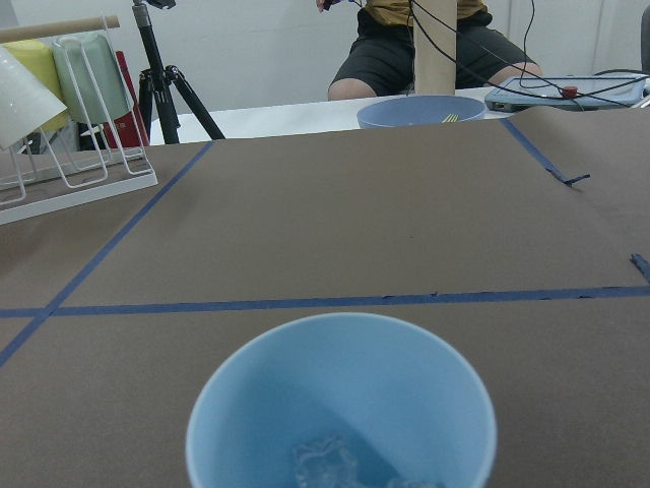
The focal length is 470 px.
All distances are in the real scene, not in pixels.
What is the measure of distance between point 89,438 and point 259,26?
8.039ft

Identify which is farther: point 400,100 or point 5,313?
point 400,100

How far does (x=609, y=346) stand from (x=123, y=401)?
0.259 metres

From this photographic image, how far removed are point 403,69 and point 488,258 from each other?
1.245m

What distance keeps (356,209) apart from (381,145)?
0.600 feet

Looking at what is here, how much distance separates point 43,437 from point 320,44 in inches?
95.77

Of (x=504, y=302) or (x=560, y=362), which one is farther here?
(x=504, y=302)

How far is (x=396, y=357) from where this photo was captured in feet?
0.490

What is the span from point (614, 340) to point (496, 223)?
0.146 m

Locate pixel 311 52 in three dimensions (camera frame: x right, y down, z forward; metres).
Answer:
(-0.073, -0.992, 2.412)

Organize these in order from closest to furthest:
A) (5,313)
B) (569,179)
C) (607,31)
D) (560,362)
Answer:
1. (560,362)
2. (5,313)
3. (569,179)
4. (607,31)

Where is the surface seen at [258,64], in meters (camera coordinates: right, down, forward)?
(-0.348, -0.944, 2.450)

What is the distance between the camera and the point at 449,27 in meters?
1.113

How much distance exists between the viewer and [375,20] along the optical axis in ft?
5.067

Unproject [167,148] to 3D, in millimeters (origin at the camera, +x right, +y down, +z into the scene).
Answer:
(-223, -138, 665)

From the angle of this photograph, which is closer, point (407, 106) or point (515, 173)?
point (515, 173)

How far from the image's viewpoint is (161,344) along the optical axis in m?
0.289

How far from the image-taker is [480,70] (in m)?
1.345

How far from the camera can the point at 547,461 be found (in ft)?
0.640

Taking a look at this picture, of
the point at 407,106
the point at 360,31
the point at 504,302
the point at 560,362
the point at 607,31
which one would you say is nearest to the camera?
the point at 560,362

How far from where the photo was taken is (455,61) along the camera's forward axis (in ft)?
3.777

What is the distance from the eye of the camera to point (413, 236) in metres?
0.373

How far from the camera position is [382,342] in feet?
0.493
